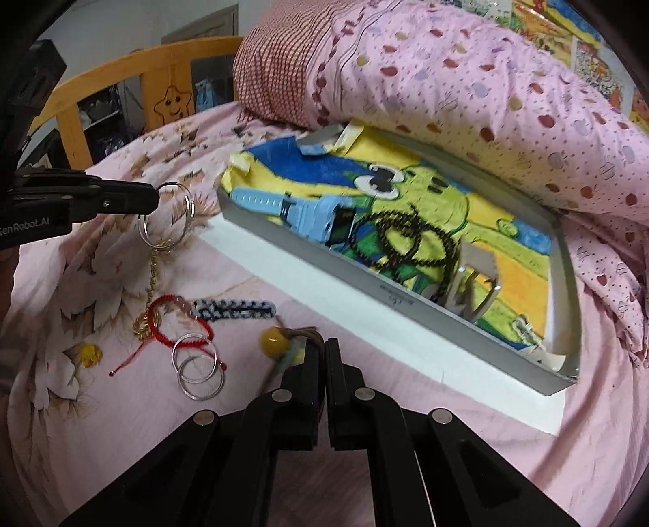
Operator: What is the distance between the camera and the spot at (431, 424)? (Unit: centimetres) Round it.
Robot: ~6 centimetres
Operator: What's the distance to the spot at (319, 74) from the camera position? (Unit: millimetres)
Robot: ~252 millimetres
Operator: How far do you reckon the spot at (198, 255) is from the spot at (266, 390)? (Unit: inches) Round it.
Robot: ~5 inches
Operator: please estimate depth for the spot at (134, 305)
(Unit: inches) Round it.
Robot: ~6 inches
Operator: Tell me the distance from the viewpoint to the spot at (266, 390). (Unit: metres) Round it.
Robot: ~0.13 metres
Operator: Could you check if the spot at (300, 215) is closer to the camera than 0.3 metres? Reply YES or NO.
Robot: YES
